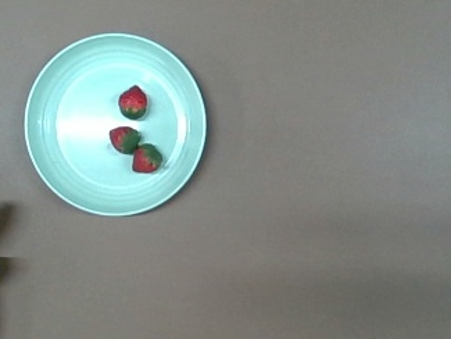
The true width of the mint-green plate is 0.20 metres.
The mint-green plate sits 0.60 metres from the camera.
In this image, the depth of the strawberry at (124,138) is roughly 0.58 metres.
